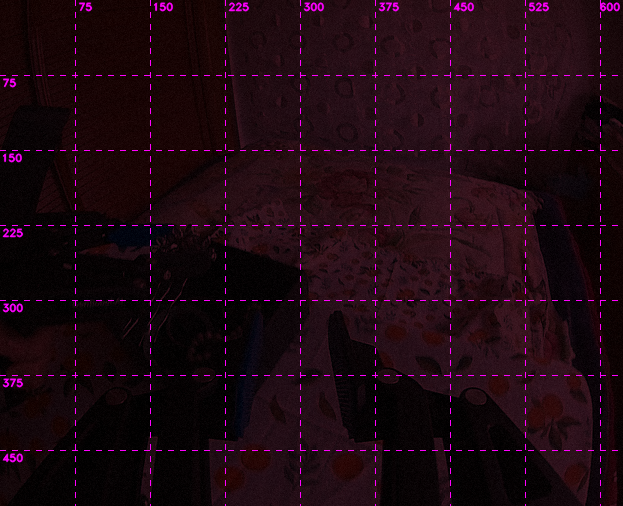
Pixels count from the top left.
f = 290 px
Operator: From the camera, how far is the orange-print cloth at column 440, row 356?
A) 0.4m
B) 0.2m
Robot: B
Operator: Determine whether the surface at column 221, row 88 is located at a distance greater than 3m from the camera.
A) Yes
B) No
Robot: B
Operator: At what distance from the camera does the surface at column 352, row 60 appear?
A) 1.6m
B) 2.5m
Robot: A
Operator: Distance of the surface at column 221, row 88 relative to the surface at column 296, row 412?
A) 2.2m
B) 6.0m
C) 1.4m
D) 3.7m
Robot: A
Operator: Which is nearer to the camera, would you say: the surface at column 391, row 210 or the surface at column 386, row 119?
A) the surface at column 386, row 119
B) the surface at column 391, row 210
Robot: B
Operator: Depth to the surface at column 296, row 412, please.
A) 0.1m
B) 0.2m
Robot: B
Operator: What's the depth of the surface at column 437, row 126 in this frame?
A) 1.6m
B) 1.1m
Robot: A
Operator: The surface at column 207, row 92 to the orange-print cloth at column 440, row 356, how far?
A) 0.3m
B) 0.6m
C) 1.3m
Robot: C
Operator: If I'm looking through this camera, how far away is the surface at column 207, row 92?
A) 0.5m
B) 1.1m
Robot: B
